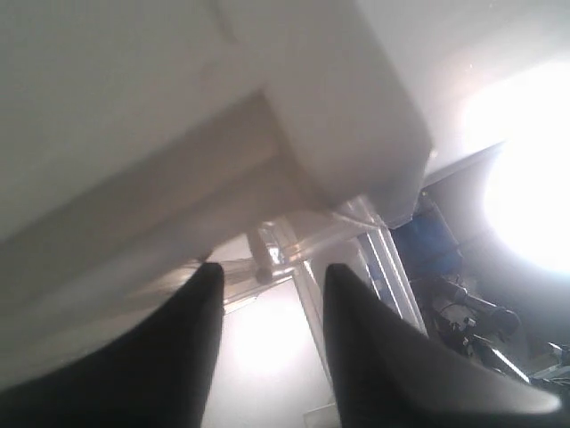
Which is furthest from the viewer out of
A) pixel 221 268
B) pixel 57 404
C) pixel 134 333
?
pixel 221 268

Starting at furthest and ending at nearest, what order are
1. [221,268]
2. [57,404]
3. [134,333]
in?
[221,268] > [134,333] > [57,404]

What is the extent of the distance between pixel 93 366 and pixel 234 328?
463 millimetres

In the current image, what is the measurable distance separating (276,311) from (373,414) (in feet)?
1.927

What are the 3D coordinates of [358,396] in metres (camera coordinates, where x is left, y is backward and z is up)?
(-0.015, -0.091, -0.041)

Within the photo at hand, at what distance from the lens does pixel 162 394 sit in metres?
0.065

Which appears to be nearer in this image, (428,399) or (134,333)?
(428,399)

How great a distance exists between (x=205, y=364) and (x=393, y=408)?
50 mm

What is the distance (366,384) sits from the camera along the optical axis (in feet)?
0.278

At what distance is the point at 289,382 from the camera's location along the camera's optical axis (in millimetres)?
569

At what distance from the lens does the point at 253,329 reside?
0.551 m

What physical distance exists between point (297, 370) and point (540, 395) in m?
0.595

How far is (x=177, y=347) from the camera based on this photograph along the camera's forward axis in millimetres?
77

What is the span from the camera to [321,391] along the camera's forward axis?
651 millimetres

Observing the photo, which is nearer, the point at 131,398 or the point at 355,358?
the point at 131,398

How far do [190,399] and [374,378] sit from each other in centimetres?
3.7

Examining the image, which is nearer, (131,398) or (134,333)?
(131,398)

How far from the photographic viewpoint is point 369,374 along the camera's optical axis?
8.2 centimetres

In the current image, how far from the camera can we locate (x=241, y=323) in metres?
0.532

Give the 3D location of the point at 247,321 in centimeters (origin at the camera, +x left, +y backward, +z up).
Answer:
(4.5, -54.7, -15.8)

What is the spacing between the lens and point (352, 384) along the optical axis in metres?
0.096

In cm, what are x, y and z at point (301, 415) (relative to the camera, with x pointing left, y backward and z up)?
(-2.3, -55.2, -27.5)
